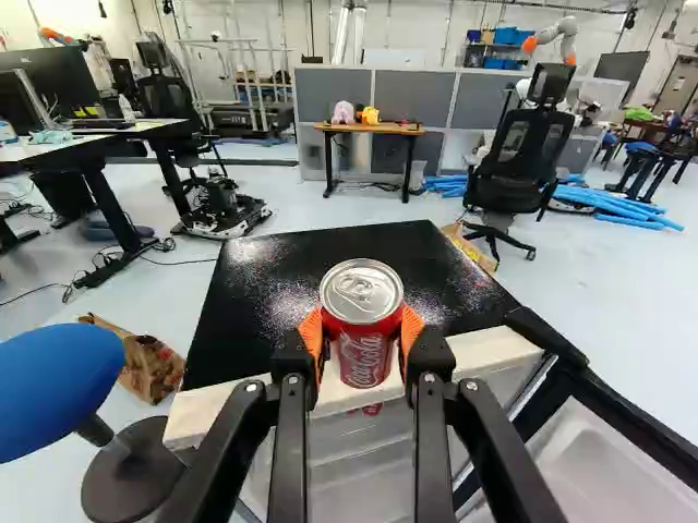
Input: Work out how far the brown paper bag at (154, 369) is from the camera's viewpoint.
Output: roughly 0.964 metres
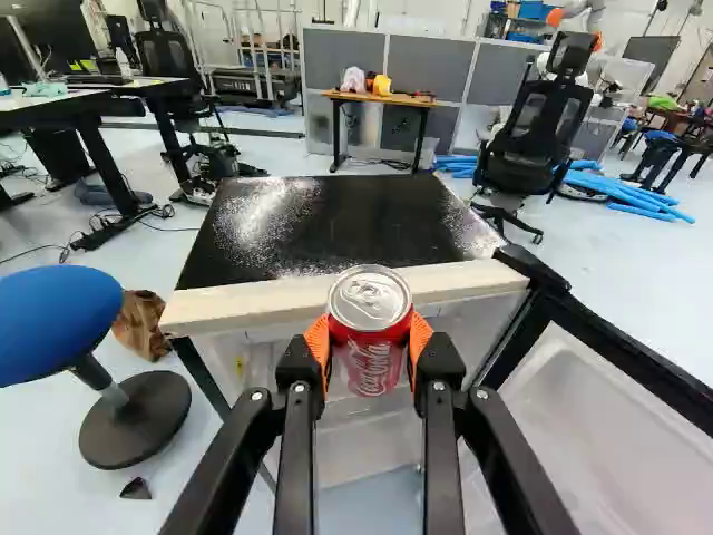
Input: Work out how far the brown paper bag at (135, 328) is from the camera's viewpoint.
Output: roughly 1.030 metres
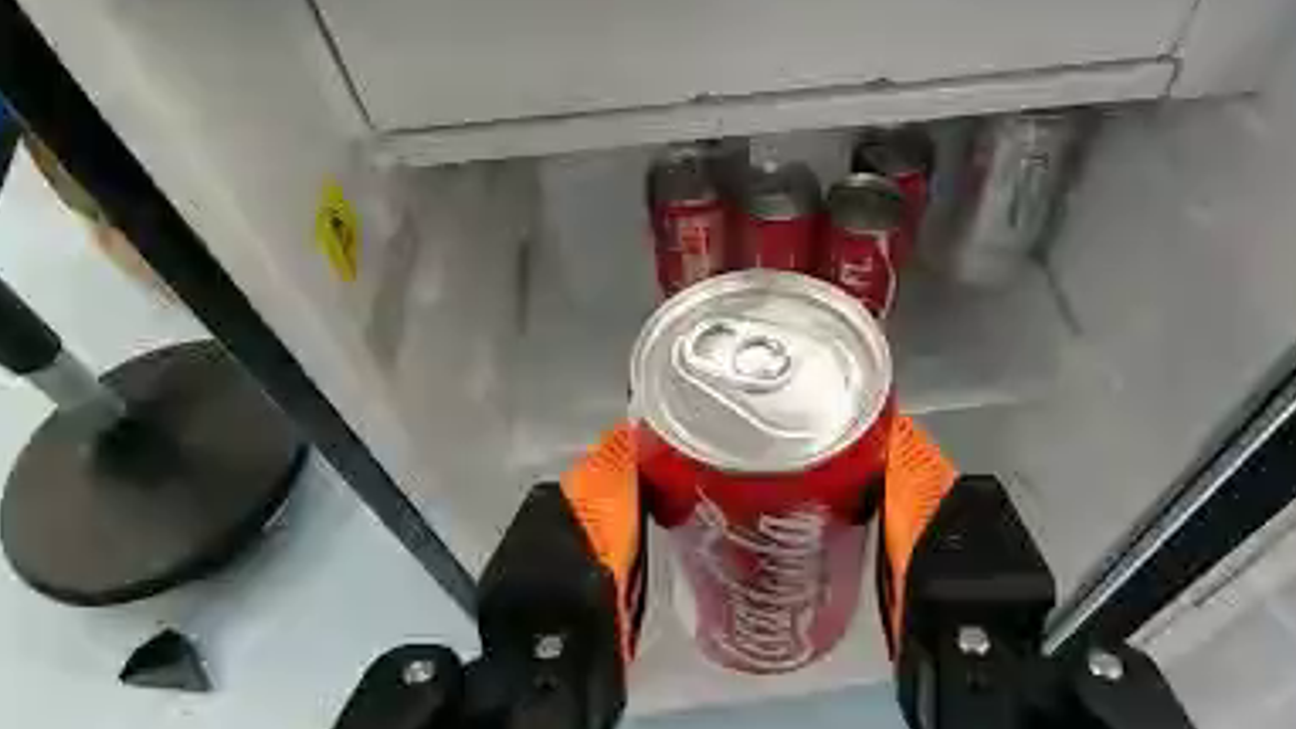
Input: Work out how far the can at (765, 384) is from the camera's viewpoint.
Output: roughly 0.163 metres
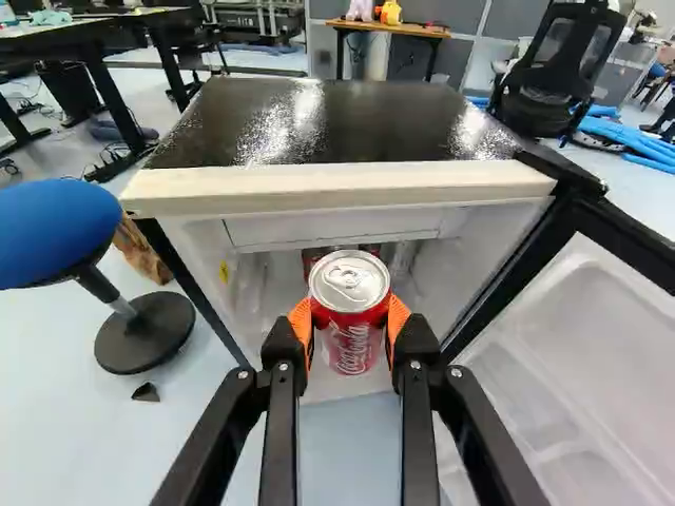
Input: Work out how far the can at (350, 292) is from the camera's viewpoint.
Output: roughly 0.159 metres
